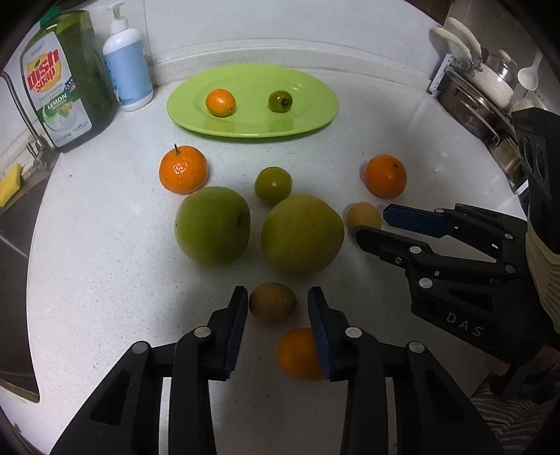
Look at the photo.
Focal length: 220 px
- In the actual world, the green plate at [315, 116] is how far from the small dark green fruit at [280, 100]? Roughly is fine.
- approx. 0.04 meters
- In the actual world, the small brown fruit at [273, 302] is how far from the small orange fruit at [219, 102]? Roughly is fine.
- approx. 0.21 meters
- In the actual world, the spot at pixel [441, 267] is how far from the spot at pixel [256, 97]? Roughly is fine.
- approx. 0.28 meters
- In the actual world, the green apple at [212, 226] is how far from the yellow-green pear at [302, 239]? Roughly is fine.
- approx. 0.05 meters
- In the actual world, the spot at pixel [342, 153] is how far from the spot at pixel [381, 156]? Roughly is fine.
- approx. 0.05 meters
